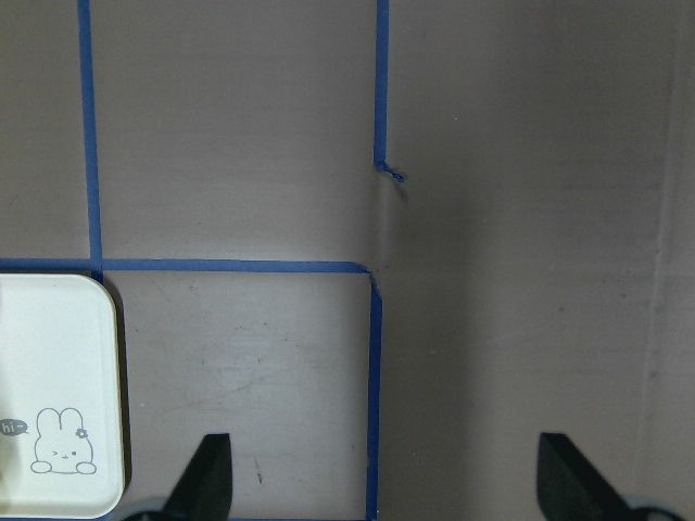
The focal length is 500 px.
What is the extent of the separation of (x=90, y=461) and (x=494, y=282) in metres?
0.392

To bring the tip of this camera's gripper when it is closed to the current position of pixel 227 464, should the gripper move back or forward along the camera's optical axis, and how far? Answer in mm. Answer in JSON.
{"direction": "back", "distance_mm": 18}

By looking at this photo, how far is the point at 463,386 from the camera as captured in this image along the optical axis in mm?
444

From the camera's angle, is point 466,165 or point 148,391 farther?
point 148,391

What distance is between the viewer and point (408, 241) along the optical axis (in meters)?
0.426

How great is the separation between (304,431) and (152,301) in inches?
6.91

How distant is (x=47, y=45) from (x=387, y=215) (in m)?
0.309

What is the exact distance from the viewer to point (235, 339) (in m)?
0.438

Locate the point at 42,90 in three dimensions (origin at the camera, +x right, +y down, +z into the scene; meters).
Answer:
(-0.251, -0.141, 0.410)

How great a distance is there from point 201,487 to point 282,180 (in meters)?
0.327

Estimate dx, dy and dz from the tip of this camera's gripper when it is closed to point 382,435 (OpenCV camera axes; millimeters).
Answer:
(17, 97, 290)

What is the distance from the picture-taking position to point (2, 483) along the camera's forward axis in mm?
455

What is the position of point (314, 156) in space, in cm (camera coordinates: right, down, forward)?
(-3.0, -8.8, 41.7)

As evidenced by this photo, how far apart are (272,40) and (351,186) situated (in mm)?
132

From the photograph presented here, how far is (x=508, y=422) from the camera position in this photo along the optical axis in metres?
0.448

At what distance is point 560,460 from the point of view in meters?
0.129

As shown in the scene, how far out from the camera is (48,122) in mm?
414

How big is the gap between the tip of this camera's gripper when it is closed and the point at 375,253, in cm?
27.6

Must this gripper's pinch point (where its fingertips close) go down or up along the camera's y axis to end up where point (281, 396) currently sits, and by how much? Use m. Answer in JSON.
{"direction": "down", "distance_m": 0.061}

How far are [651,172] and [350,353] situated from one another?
295mm

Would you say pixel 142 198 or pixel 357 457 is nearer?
pixel 142 198

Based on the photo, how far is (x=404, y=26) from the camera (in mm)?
403

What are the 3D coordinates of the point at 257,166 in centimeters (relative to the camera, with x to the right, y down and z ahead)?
(-7.7, -8.0, 41.8)

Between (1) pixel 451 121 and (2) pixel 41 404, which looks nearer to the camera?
(1) pixel 451 121

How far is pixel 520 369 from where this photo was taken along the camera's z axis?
1.449ft
